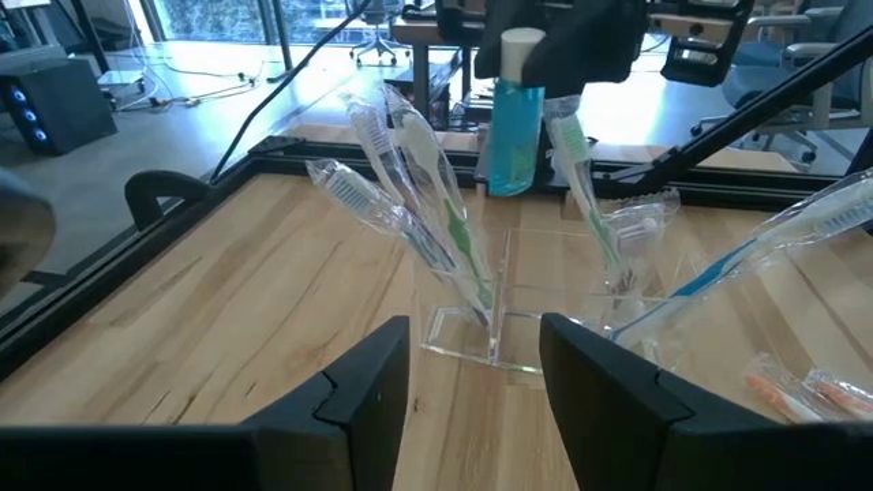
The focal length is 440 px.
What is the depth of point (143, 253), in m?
0.434
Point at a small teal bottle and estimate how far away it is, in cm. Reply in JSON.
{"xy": [516, 116], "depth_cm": 23.6}
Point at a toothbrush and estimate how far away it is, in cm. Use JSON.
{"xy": [838, 212], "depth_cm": 21.9}
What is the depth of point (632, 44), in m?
0.231
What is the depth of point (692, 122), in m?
2.852
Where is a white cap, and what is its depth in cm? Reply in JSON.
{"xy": [520, 40], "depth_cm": 21.2}
